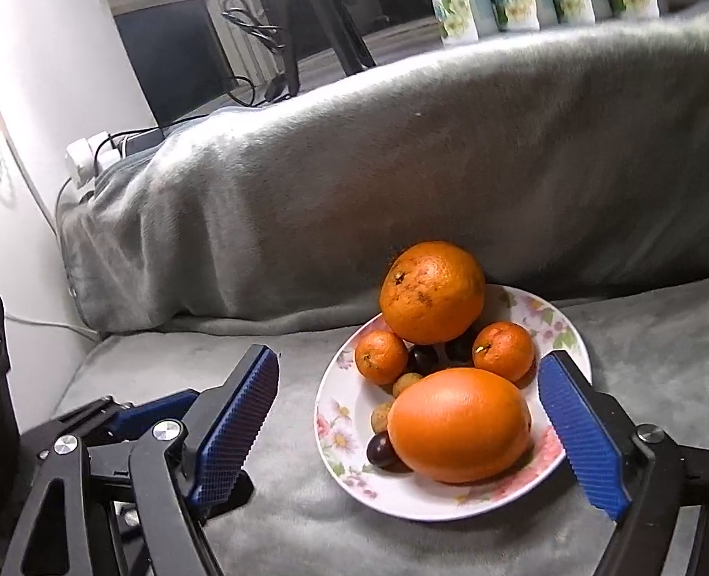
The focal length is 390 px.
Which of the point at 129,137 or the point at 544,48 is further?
the point at 129,137

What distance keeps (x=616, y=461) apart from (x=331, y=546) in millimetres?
199

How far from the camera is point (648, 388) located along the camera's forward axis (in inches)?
7.27

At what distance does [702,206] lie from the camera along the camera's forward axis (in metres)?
0.179

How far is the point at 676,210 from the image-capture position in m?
0.190

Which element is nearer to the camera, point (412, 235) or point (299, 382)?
point (412, 235)

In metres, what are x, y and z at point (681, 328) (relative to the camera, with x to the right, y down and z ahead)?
(0.222, 0.035, 0.196)

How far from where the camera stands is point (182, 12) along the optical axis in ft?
2.478

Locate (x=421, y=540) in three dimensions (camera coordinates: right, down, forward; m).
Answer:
(0.032, 0.146, 0.185)

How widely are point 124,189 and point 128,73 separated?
0.441 metres

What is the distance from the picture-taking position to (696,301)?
20.1 cm

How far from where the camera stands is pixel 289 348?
361mm

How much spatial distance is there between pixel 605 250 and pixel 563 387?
189 mm

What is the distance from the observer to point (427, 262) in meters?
0.244

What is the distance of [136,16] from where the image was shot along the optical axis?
63.0 cm

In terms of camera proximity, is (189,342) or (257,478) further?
(189,342)

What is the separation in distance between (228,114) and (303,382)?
0.786 feet

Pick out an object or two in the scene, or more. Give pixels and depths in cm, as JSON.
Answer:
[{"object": "smooth large orange", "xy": [458, 425], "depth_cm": 17.2}, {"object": "mandarins", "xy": [502, 350], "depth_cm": 22.3}]
